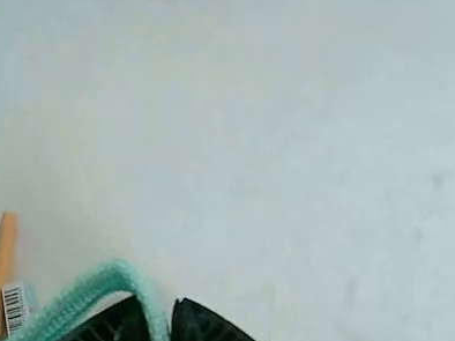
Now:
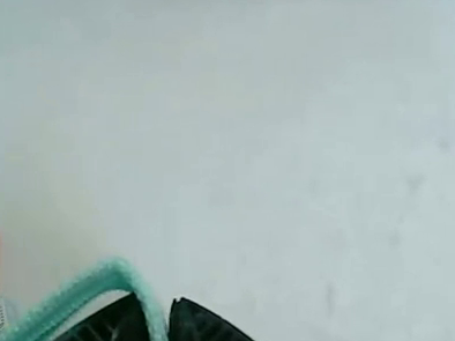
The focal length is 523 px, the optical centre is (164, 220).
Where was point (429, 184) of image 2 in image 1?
[454, 182]
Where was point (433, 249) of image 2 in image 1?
out of view
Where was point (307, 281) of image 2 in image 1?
[328, 274]
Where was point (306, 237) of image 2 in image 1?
[328, 230]
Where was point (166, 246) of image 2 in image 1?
[187, 234]
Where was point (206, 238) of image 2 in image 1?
[227, 228]
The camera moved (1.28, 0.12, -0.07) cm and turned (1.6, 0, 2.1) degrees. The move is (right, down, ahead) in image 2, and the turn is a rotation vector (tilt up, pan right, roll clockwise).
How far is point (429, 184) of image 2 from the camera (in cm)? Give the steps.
Same point in image 1: (454, 182)
Lens distortion: small
Corrected for the turn = (454, 182) rotated by (-1.6, 0, -2.1) degrees = (452, 186)
Shift in x = 452 - 429 = 23 px
Pixels from centre = 452 - 164 = 288 px
Depth = (focal length * move right - pixels from centre * move ahead) / shift = (523 * 1.28 - 288 * (-0.07)) / 23 = (669.44 - (-20.16)) / 23 = 689.6 / 23 = 30.0 cm
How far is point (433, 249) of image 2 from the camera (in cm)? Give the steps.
Same point in image 1: out of view, so can't triangulate
Depth by eye ≈ 29.2 cm
